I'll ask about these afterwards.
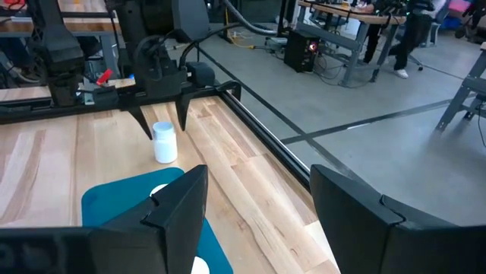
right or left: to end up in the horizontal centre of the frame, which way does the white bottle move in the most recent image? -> right
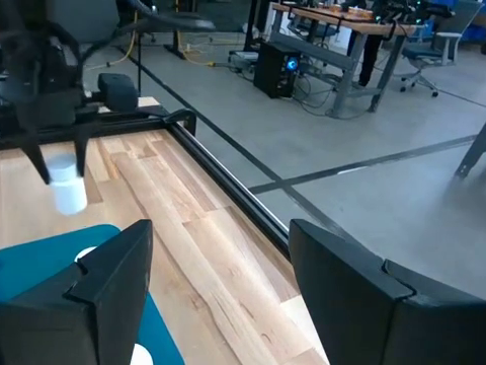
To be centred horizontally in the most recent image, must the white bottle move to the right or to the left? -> right
